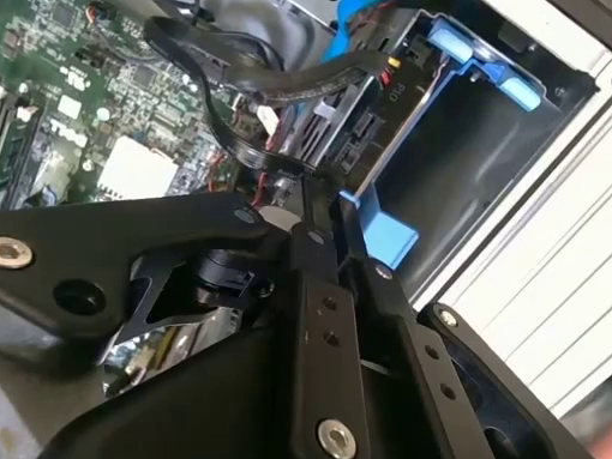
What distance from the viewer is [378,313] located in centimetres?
10.7

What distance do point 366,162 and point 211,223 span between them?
0.109 meters

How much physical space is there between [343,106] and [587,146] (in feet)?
0.754

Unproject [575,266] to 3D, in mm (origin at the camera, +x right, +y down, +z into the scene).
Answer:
(217, 30, 382)

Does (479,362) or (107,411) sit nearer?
(107,411)

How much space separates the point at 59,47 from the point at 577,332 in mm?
463

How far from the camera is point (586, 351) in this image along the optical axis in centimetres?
42.2

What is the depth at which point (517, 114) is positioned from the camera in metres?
0.216

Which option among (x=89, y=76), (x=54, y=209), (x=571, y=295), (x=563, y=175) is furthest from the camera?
(x=571, y=295)

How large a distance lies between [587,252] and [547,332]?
0.268 feet

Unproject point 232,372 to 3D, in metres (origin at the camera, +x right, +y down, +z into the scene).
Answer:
(-0.012, 0.023, 0.078)

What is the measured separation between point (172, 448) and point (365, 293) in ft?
0.215

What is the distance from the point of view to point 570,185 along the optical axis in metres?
0.351

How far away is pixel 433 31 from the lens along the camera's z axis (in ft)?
0.552

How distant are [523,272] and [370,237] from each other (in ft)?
0.768

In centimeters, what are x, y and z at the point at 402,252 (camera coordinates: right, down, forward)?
(4.3, 1.0, 21.1)

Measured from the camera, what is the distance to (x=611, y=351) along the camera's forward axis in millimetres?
424

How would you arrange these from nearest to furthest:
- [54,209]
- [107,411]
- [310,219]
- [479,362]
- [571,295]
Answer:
[107,411] < [54,209] < [479,362] < [310,219] < [571,295]

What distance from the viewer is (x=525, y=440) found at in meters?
0.092

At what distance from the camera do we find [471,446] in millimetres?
74

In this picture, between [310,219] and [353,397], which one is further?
[310,219]

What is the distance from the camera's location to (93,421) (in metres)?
0.060

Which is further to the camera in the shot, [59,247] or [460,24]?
[460,24]
